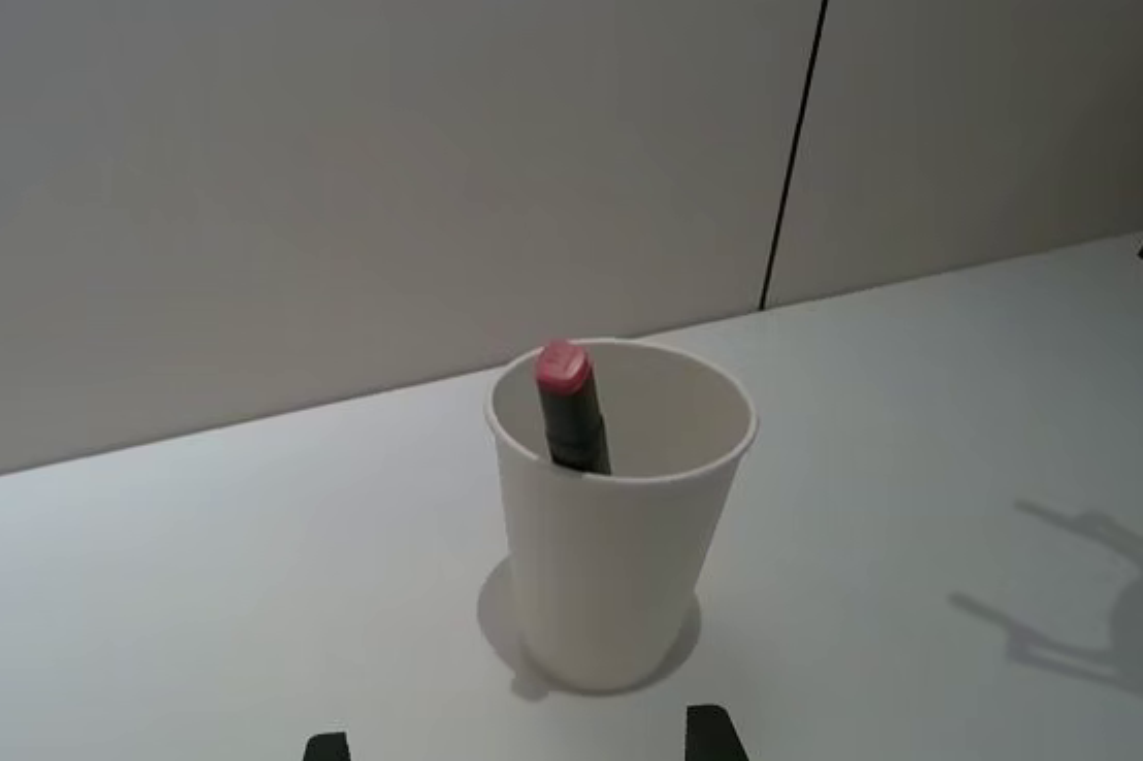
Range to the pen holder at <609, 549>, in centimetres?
26.3 cm
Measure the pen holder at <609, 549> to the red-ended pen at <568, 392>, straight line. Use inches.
2.7 in
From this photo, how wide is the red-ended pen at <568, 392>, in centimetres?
1.6 cm
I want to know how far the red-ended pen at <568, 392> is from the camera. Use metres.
0.216 m
